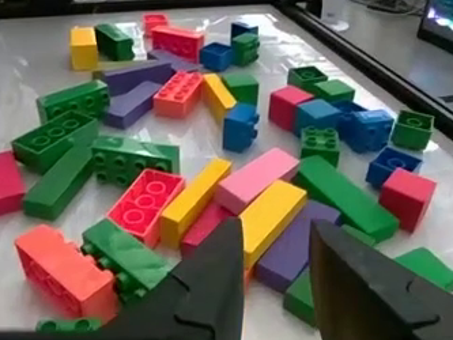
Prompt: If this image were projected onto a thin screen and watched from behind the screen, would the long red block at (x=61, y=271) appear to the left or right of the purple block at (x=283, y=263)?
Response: right

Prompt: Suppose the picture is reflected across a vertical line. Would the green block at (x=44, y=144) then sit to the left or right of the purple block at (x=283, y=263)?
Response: right

